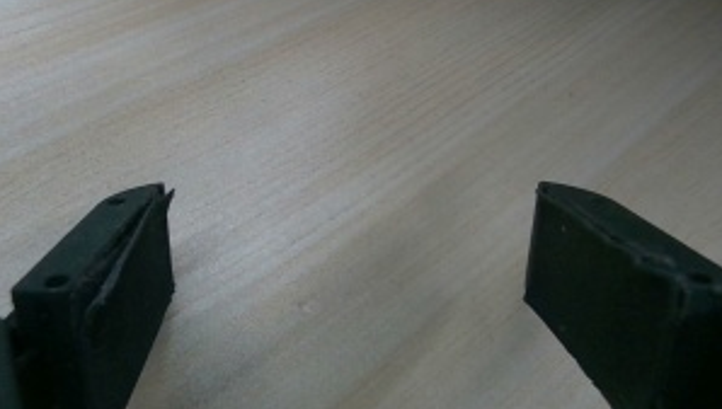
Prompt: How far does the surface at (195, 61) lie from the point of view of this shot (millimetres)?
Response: roughly 130 mm

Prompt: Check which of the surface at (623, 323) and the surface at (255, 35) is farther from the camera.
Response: the surface at (255, 35)

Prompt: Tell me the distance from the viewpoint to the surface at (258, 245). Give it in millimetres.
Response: roughly 114 mm

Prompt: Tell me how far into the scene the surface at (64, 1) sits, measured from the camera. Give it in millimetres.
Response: roughly 126 mm

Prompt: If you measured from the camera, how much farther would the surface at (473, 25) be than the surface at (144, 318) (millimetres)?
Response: roughly 85 mm

